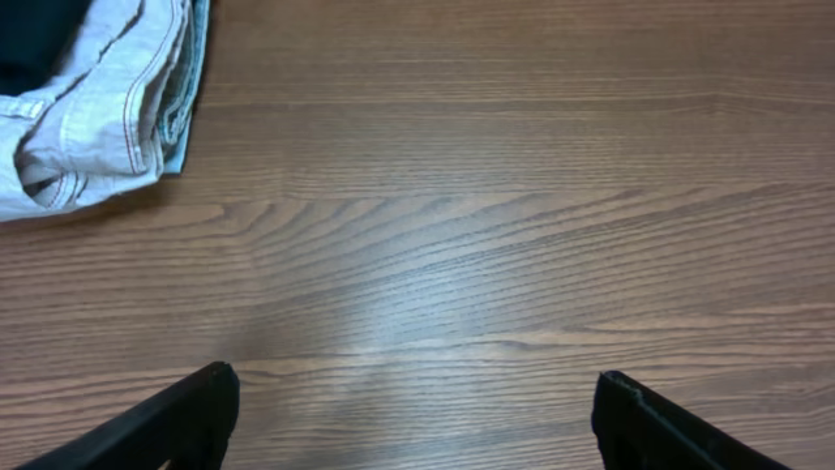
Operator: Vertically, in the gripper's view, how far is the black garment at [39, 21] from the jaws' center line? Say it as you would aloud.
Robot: Up by eight centimetres.
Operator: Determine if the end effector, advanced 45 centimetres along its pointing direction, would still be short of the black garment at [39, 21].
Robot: Nope.
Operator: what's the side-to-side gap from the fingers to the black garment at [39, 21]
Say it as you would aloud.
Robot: Left by twenty-two centimetres.
